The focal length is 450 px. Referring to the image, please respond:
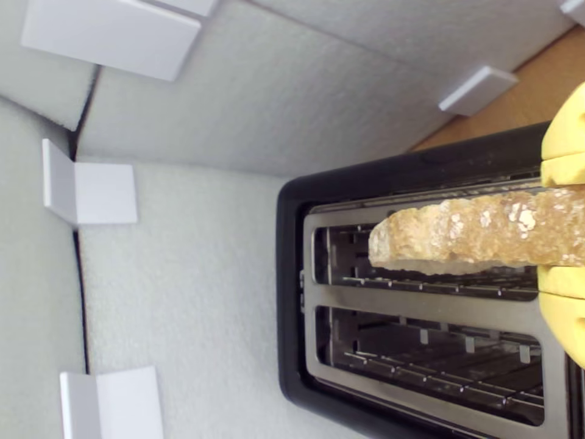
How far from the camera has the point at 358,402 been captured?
407 millimetres

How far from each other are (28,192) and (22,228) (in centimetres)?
4.1

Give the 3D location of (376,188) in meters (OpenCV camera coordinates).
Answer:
(0.072, -0.026, 0.385)

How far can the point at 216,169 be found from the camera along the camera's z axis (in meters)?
0.625

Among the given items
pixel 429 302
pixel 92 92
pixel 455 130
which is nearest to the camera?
pixel 429 302

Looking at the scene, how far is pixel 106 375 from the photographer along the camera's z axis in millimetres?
430

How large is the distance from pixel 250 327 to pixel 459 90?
1.274 feet

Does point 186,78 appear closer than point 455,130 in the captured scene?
Yes

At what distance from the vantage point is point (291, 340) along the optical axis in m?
0.469

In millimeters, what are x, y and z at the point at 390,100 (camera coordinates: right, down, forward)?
(120, -145, 558)

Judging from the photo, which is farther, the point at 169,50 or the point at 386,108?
the point at 386,108

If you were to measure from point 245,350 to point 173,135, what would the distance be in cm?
26.7

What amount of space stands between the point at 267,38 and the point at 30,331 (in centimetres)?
32.8

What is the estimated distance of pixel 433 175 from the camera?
33.8 centimetres

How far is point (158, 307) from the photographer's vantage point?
49.2 centimetres

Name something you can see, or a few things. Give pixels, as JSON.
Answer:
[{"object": "bread", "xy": [505, 234]}]

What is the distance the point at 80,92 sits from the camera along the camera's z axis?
0.455m

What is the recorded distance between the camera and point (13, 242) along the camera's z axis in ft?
1.265
